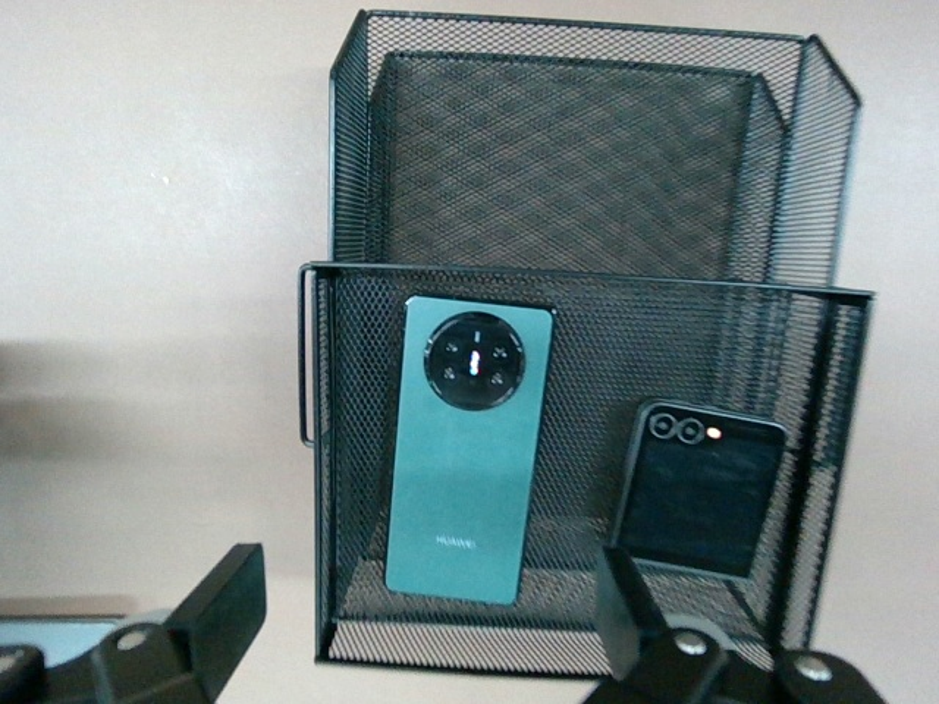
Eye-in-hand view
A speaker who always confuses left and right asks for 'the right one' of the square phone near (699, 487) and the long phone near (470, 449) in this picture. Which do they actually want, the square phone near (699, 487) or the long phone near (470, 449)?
The long phone.
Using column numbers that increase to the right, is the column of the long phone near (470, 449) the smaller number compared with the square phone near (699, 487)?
Yes.
